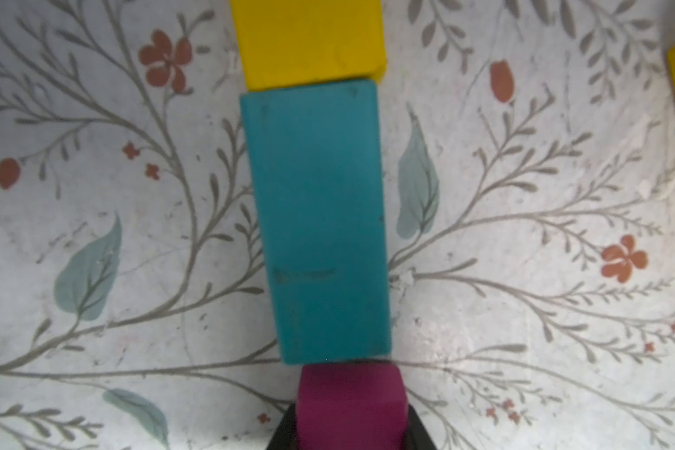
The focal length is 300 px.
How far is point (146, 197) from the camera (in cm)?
7.7
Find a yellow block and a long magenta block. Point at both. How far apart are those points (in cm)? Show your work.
Yellow block: at (308, 34), depth ≈ 5.8 cm
Long magenta block: at (351, 407), depth ≈ 7.6 cm
Offset across the image ≈ 7.8 cm
Depth offset = 7.6 − 5.8 = 1.8 cm
Distance = √(offset across the image² + depth offset²) = √(7.8² + 1.8²) = 8.0 cm
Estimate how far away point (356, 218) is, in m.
0.07
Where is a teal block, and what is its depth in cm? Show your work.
Location: (310, 127)
Edge pixels: (307, 86), (340, 360)
Span in pixels = √((340 − 307)² + (360 − 86)²) = 276 px
Actual span ≈ 5.9 cm
Depth = focal length × actual span ÷ span in pixels = 300 × 5.9 ÷ 276 = 6.4 cm
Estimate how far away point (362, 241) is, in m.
0.07
